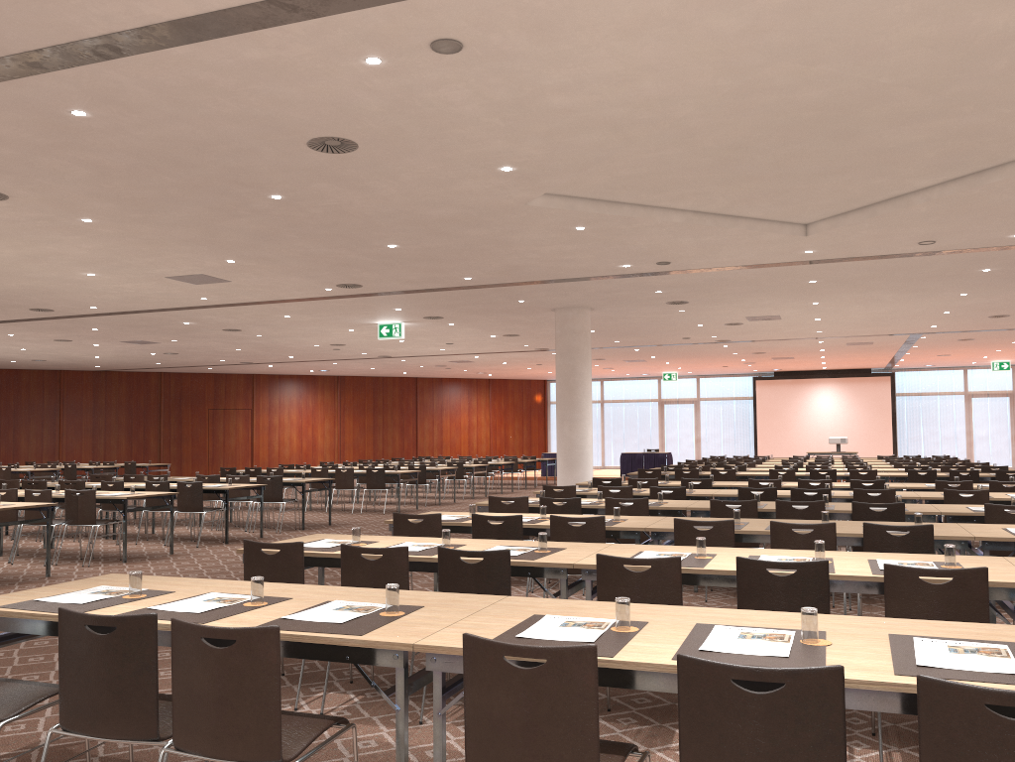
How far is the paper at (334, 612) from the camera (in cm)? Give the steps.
Endpoints: (282, 617), (385, 605)
Real size ≈ 42.6 cm
Size in the image = √((385 − 282)² + (617 − 605)²) = 104 px
Focal length ≈ 880 px
Depth = focal length × real size / size in the image = 880 × 42.6 / 104 = 360.5 cm
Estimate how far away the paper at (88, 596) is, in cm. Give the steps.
Endpoints: (35, 599), (128, 587)
Real size ≈ 43.3 cm
Size in the image = √((128 − 35)² + (599 − 587)²) = 94 px
Depth = focal length × real size / size in the image = 880 × 43.3 / 94 = 405.4 cm
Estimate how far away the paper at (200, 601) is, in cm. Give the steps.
Endpoints: (150, 608), (250, 597)
Real size ≈ 44.0 cm
Size in the image = √((250 − 150)² + (608 − 597)²) = 101 px
Depth = focal length × real size / size in the image = 880 × 44.0 / 101 = 383.4 cm
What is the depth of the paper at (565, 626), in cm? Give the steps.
Endpoints: (516, 635), (615, 621)
Real size ≈ 37.0 cm
Size in the image = √((615 − 516)² + (635 − 621)²) = 100 px
Depth = focal length × real size / size in the image = 880 × 37.0 / 100 = 325.6 cm
